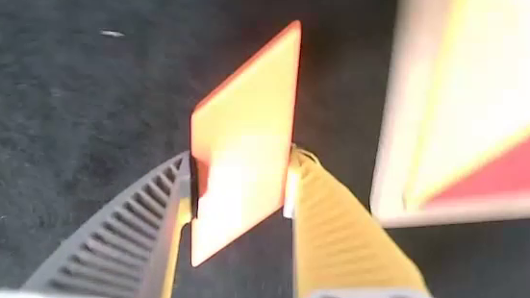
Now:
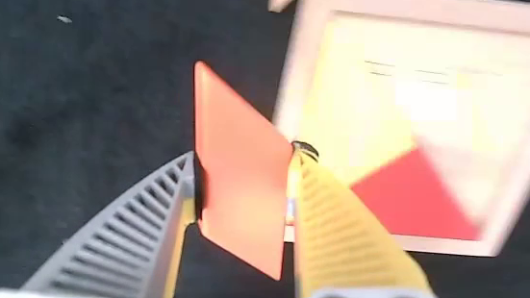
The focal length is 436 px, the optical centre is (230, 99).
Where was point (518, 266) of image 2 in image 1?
out of view
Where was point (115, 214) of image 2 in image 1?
on the gripper
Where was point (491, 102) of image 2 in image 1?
out of view
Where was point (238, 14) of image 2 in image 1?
out of view
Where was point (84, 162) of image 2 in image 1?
hidden
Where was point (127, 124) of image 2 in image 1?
hidden
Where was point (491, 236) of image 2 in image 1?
out of view
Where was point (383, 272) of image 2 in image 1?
on the gripper
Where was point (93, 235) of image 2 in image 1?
on the gripper
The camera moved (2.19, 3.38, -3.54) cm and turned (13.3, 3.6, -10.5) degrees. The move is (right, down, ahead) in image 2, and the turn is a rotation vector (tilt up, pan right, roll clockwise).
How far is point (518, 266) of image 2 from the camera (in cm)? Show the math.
Match in image 1: out of view, so can't triangulate
Estimated depth ≈ 21.8 cm
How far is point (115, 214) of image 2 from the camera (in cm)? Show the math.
Match in image 1: it moves with the camera, so can't triangulate
Estimated depth ≈ 9.9 cm
